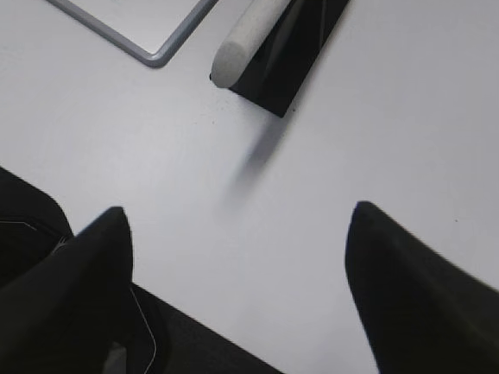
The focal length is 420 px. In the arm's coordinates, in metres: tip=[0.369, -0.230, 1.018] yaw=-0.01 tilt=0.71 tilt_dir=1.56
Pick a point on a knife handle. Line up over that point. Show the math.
Knife handle: pixel (254, 21)
Spot straight below the gripper: (239, 261)
Offset right in the picture ≈ 0.010 m
Offset up in the picture ≈ 0.130 m
Picture right, in the arm's axes = (cos(yaw), sin(yaw)) = (cos(-0.01), sin(-0.01)) = (1.000, -0.010)
Picture up, in the arm's axes = (-sin(yaw), cos(yaw)) = (0.010, 1.000)
Move = offset right * picture right + offset up * picture up = 0.010 * (1.000, -0.010) + 0.130 * (0.010, 1.000) = (0.011, 0.130) m
Target = tip + move = (0.369, -0.230) + (0.011, 0.130) = (0.380, -0.100) m
Distance to move = sqrt(0.011^2 + 0.130^2) = 0.130 m
Already lined up (within 0.02 m)? 0.130 >= 0.02, so no
